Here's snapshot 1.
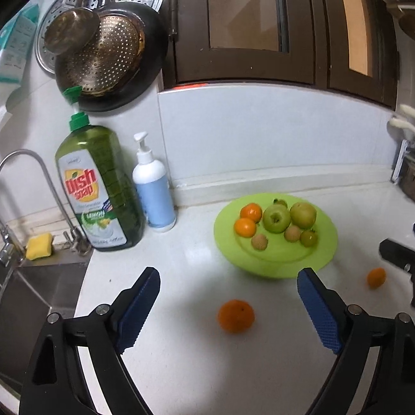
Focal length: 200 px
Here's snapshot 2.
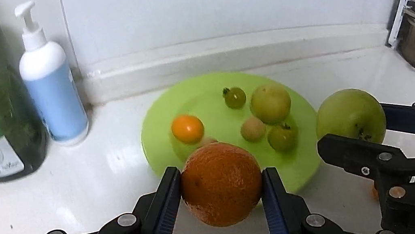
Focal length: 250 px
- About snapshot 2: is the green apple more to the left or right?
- right
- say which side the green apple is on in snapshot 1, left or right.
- right
